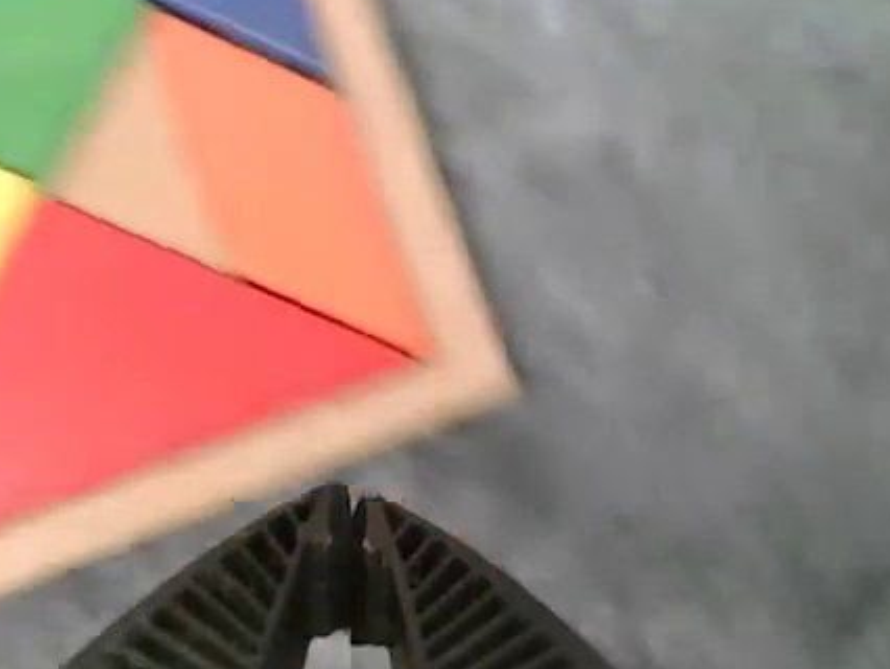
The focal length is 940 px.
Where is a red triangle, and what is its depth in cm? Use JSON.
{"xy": [111, 356], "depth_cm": 15.2}
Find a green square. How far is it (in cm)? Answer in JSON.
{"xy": [9, 53], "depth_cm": 15.3}
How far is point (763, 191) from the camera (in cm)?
17.0
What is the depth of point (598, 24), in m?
0.170
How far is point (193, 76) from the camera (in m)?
0.157
